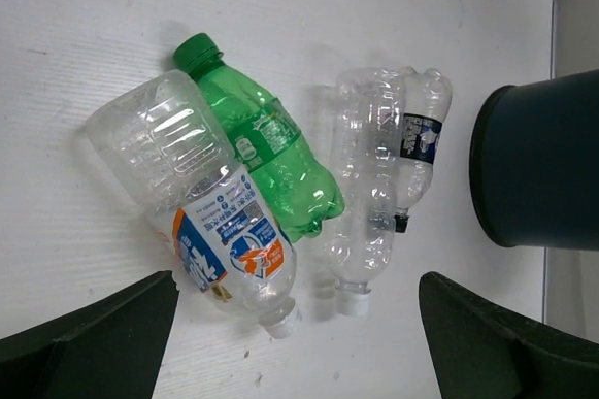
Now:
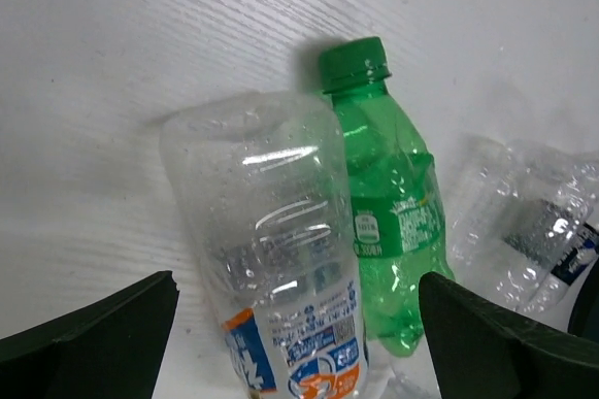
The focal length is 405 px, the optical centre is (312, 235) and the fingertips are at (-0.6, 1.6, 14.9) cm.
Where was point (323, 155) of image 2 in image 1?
[186, 95]
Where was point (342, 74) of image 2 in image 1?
[189, 60]
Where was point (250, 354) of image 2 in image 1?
[196, 248]
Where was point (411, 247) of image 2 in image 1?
[279, 149]
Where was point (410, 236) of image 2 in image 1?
[274, 141]
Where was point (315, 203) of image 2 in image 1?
[195, 127]
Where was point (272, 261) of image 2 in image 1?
[181, 170]
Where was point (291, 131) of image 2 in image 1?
[161, 87]
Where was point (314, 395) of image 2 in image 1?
[254, 267]
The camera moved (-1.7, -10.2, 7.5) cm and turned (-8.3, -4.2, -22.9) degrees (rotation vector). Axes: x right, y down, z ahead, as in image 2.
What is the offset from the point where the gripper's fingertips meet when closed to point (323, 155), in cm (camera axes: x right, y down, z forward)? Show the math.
Match in image 1: (186, 95)
Lens distortion: small
Without the rotation = (186, 95) rotated by (8.3, 4.2, 22.9) degrees = (289, -6)
Shift in y = -6 − 155 = -161 px
Pixels from centre = -6 − 235 = -241 px
Depth = (focal length × move down − pixels from centre × move ahead) ÷ shift = (405 × (-10.2) − (-241) × 7.5) ÷ (-161) = (-4131 − (-1807.5)) ÷ (-161) = -2323.5 ÷ (-161) = 14.4 cm
Right of the camera = (x − centre x) × depth ÷ focal length = (323 − 312) × 14.4 ÷ 405 = 0.4 cm
Down from the camera = (y − centre y) × depth ÷ focal length = (155 − 235) × 14.4 ÷ 405 = -2.8 cm
From the fingertips = (right, down, depth) − fingertips = (0.4, -2.8, 14.4) − (-0.6, 1.6, 14.9) = (1.0, -4.4, -0.5) cm
Between the fingers? no
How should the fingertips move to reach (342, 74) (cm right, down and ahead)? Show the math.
Match in image 1: (189, 60)
Lens distortion: small
Without the rotation = (189, 60) rotated by (8.3, 4.2, 22.9) degrees = (306, -42)
Shift in y = -42 − 74 = -116 px
Pixels from centre = -42 − 235 = -277 px
Depth = (focal length × move down − pixels from centre × move ahead) ÷ shift = (405 × (-10.2) − (-277) × 7.5) ÷ (-116) = (-4131 − (-2077.5)) ÷ (-116) = -2053.5 ÷ (-116) = 17.7 cm
Right of the camera = (x − centre x) × depth ÷ focal length = (342 − 312) × 17.7 ÷ 405 = 1.3 cm
Down from the camera = (y − centre y) × depth ÷ focal length = (74 − 235) × 17.7 ÷ 405 = -7.0 cm
From the fingertips = (right, down, depth) − fingertips = (1.3, -7.0, 17.7) − (-0.6, 1.6, 14.9) = (1.9, -8.6, 2.8) cm
Between the fingers? no
